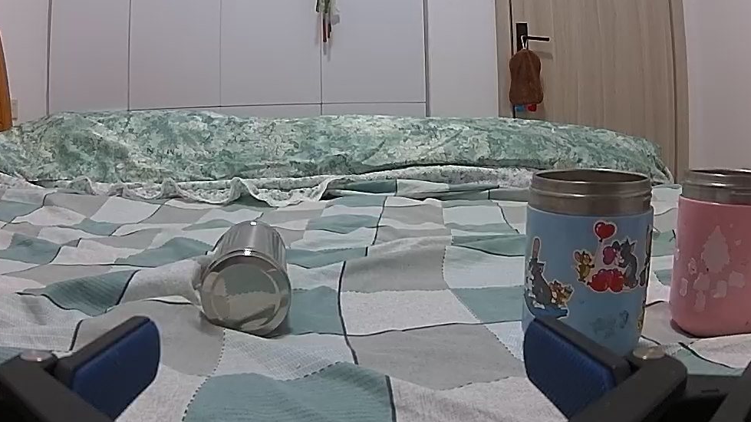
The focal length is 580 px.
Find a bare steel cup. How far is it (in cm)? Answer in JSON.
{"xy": [247, 289], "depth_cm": 39.2}
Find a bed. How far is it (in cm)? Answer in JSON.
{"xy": [271, 403], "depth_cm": 27.3}
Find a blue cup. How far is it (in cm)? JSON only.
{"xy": [587, 255], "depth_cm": 30.8}
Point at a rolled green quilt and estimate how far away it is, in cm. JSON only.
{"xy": [317, 144], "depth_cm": 124.3}
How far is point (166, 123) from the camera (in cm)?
138.7
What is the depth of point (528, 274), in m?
0.34
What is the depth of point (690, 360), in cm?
28.9
